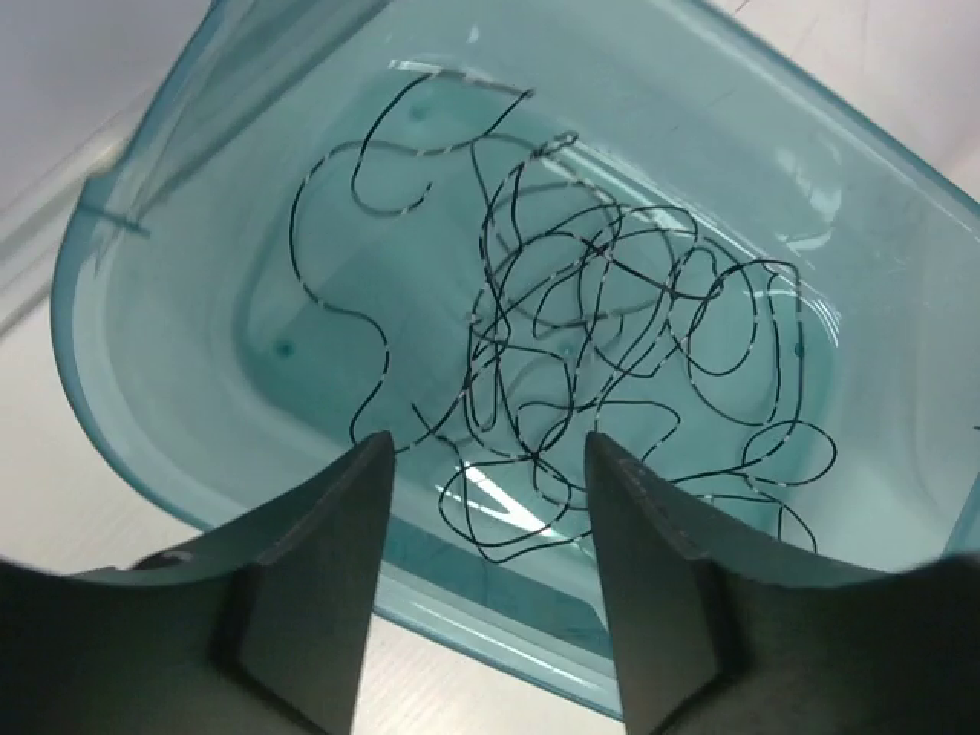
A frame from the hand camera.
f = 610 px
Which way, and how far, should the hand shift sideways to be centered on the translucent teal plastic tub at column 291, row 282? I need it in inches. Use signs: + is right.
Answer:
-3.3
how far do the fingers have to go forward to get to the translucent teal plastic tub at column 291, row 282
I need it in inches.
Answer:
5.2
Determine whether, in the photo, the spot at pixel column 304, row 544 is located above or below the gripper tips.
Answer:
below
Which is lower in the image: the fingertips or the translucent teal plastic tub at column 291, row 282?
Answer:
the fingertips
